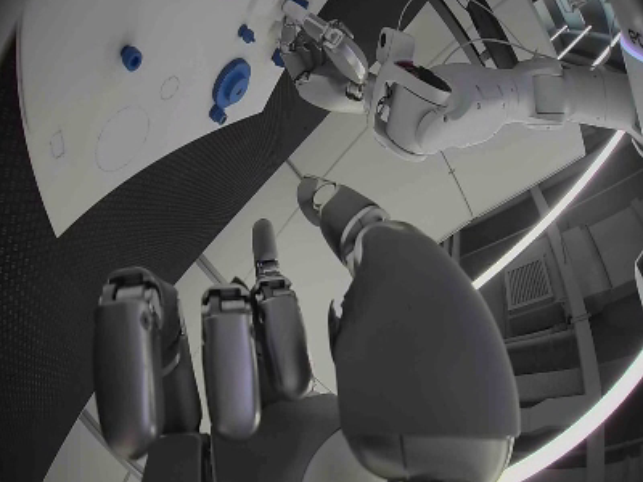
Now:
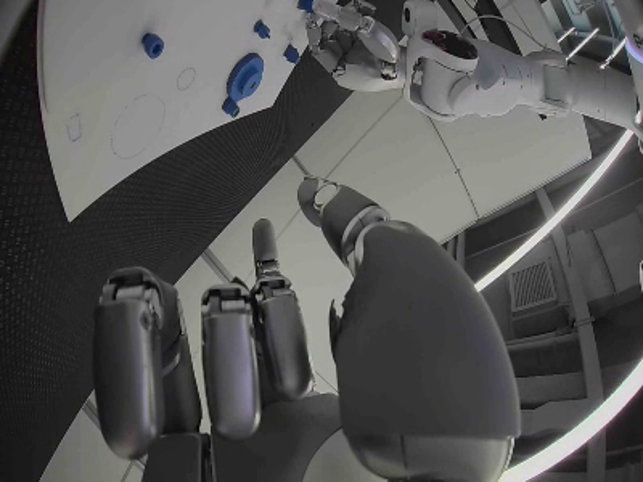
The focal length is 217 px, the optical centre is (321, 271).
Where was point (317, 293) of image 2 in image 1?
[316, 292]
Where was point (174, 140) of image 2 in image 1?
[161, 150]
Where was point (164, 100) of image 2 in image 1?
[148, 111]
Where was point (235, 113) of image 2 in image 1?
[223, 120]
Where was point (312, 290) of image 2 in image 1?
[311, 289]
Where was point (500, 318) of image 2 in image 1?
[498, 317]
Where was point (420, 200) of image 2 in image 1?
[415, 200]
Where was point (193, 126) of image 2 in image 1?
[180, 135]
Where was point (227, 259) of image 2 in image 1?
[222, 264]
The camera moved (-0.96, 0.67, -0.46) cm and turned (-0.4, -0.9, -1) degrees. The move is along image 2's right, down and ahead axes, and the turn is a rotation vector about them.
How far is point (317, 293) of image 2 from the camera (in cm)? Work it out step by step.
In image 1: (316, 292)
Lens distortion: small
With the camera's turn undone = (316, 292) rotated by (0.4, 0.9, 1) degrees = (319, 290)
Disparity in y = 290 - 293 = -3 px, too small to triangulate
Estimated depth ≈ 123.3 cm
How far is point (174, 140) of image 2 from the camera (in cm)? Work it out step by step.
In image 1: (161, 150)
Lens distortion: too large to triangulate
Estimated depth ≈ 22.0 cm
